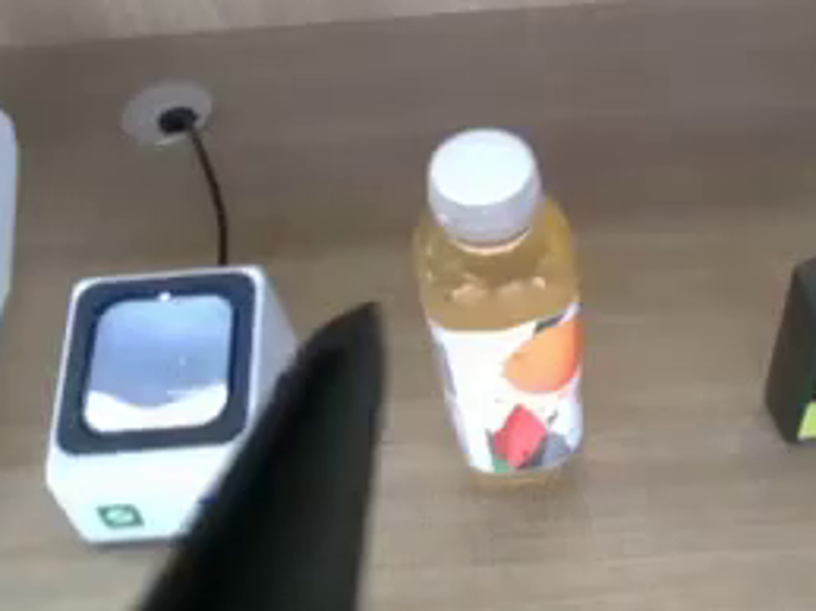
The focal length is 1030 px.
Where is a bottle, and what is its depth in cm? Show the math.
Position in the image: (493, 244)
Endpoints: (426, 313), (576, 296)
Size in the image = sqrt((576 - 426)**2 + (313 - 296)**2) = 151 px
Actual size ~ 5.8 cm
Depth = focal length * actual size / size in the image = 1030 * 5.8 / 151 = 39.6 cm
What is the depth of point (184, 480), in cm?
45.7
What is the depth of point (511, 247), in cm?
37.5
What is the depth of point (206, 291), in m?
0.49
